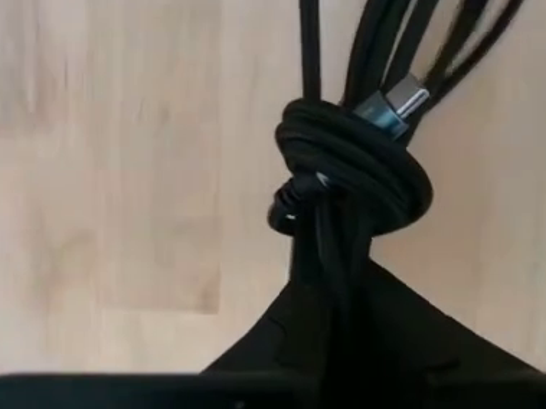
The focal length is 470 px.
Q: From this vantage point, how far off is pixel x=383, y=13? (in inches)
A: That's 4.1 in.
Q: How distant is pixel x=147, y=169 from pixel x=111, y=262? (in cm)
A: Close to 3.6 cm.
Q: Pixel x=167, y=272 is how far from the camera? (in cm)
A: About 16.6 cm.
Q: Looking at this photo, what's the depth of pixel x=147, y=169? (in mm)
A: 162 mm or so.
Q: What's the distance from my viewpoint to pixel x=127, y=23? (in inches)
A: Looks like 6.2 in.
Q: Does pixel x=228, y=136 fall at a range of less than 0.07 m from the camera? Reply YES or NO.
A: NO.
